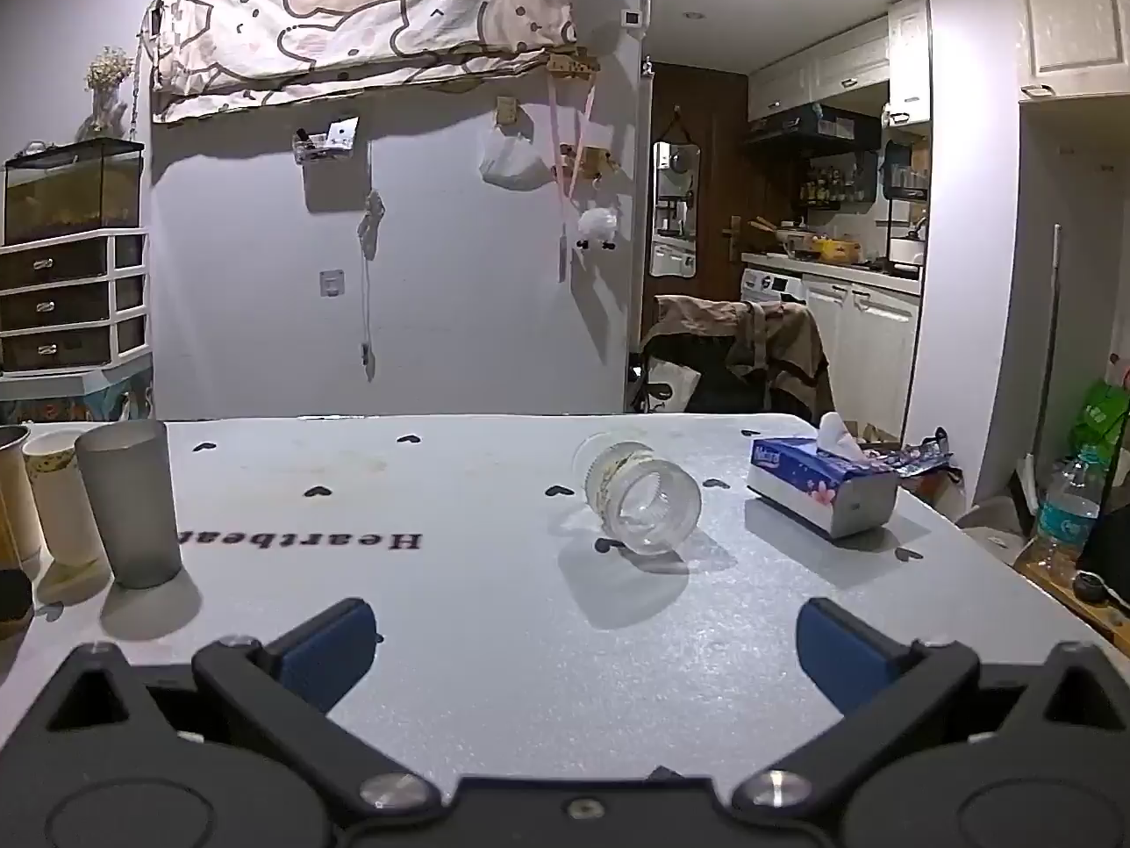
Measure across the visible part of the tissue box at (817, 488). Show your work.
Physical size ~ 6.0 cm
Opposite edges: (806, 520), (831, 455)
Size in pixels = sqrt((831 - 806)**2 + (520 - 455)**2) = 70 px
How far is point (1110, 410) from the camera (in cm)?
146.9
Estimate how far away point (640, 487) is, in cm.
55.4
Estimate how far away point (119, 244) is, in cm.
106.9
